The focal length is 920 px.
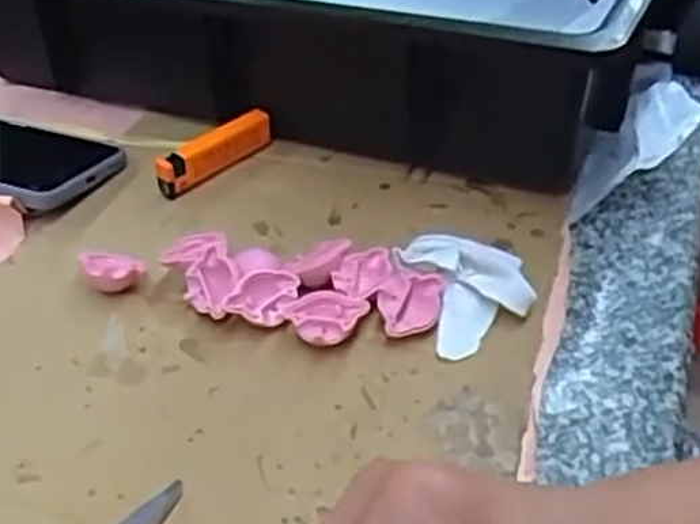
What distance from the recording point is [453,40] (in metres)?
0.461

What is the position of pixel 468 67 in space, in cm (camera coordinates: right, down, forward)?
(5.8, -9.6, 46.1)

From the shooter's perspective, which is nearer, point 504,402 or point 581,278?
point 504,402

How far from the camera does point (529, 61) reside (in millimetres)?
449

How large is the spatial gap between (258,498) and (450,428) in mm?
86

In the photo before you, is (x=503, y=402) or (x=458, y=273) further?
(x=458, y=273)

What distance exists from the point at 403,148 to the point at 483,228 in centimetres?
8.6

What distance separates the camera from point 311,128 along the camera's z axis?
564 mm

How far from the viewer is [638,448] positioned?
0.389m

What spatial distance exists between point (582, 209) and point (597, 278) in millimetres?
55

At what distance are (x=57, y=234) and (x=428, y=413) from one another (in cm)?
23.1

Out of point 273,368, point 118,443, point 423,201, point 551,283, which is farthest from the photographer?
point 423,201

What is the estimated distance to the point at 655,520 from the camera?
0.260 meters

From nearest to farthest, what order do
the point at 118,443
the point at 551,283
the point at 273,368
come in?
the point at 118,443 → the point at 273,368 → the point at 551,283

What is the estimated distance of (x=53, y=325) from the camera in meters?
0.437

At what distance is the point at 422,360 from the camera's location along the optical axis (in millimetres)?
422

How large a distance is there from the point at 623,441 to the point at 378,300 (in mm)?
122

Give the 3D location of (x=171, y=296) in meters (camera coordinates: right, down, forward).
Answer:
(-0.089, 0.017, 0.452)

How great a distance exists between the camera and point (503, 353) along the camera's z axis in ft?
1.408

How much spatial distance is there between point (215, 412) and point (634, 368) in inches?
7.42

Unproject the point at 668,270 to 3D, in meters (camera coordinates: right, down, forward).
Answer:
(0.161, 0.005, 0.485)

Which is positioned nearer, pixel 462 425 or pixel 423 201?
pixel 462 425

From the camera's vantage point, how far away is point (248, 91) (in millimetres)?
539
